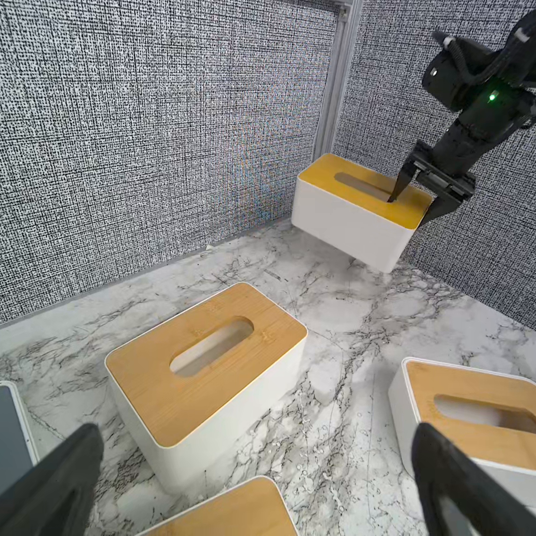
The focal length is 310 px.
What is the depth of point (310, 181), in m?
0.531
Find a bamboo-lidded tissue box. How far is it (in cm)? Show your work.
Pixel: (349, 211)
Opposite edges: (298, 175), (411, 236)
Apparent span = √((411 − 298)² + (236 − 175)²) = 128 px
Actual span ≈ 19.9 cm
Depth = focal length × actual span / apparent span = 310 × 19.9 / 128 = 48.2 cm
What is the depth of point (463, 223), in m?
0.668
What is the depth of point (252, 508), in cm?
23.9
